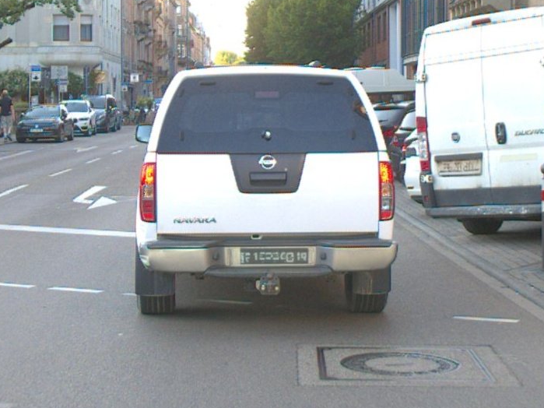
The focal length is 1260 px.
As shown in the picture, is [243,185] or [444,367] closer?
[444,367]

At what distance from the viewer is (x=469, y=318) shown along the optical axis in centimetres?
887

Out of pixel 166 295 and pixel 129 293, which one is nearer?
pixel 166 295

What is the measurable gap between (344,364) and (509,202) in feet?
21.8

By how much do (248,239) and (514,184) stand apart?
20.3ft

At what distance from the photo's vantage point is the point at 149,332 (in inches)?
332

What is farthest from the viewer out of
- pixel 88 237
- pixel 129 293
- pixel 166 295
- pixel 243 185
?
pixel 88 237

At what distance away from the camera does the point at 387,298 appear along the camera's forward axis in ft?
29.8

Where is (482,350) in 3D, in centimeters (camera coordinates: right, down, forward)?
(131, 86, 789)

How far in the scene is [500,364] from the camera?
740 centimetres

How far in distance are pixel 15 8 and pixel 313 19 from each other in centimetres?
1977

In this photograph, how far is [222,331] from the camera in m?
8.51

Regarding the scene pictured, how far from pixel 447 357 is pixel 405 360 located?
34cm

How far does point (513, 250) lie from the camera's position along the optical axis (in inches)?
513

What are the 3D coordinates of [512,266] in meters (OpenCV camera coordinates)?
(2.25, 0.56, 11.81)

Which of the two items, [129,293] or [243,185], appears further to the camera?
[129,293]

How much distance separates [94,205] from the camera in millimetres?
19054

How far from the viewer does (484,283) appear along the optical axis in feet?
35.7

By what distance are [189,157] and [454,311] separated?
2441 millimetres

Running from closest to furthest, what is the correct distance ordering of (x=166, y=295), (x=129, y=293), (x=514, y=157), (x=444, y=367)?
(x=444, y=367), (x=166, y=295), (x=129, y=293), (x=514, y=157)

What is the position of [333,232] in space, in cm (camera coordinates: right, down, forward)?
(40, 18, 823)

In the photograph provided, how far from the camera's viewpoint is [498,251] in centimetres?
1318

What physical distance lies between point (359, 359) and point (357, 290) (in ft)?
5.97
